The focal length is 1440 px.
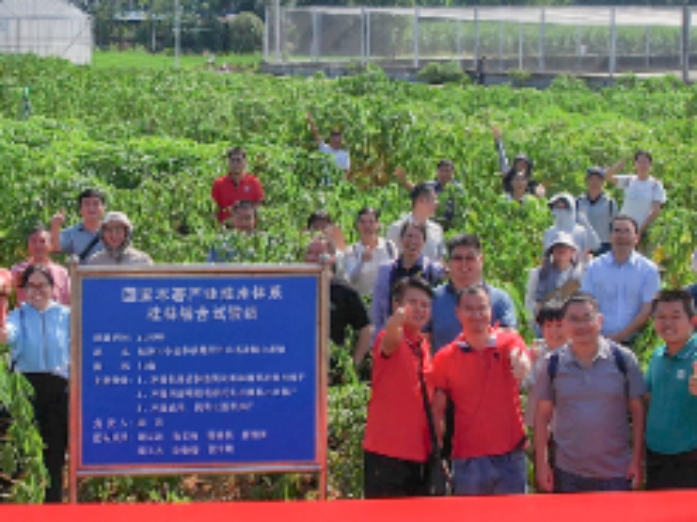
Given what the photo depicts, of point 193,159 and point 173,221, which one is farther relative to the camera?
point 193,159

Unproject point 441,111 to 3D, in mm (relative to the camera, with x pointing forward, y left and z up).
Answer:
(26005, -1625, 2658)

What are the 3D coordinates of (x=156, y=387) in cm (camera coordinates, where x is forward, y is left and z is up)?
(604, 81, -54)

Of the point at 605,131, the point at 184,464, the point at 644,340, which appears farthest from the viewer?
the point at 605,131

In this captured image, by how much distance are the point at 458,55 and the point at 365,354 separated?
45.2 meters

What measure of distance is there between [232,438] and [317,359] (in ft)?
1.64

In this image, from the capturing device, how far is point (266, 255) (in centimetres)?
956

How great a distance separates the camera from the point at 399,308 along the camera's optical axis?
6.54 metres

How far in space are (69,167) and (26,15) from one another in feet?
146

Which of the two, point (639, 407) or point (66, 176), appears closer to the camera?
point (639, 407)

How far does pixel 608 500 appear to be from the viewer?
5.90 m

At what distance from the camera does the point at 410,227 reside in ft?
28.0

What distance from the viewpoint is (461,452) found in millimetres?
6585

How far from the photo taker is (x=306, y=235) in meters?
10.6

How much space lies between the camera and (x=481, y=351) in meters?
6.54

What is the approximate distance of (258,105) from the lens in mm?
23116

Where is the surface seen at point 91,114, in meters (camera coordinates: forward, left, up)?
(25.48, 4.59, 2.64)

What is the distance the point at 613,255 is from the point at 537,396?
2357 millimetres

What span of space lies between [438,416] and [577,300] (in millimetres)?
800

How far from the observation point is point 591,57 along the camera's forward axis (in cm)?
4956

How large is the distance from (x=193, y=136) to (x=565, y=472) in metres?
14.8

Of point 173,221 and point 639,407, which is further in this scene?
point 173,221

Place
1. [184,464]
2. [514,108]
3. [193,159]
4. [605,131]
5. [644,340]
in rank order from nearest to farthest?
1. [184,464]
2. [644,340]
3. [193,159]
4. [605,131]
5. [514,108]
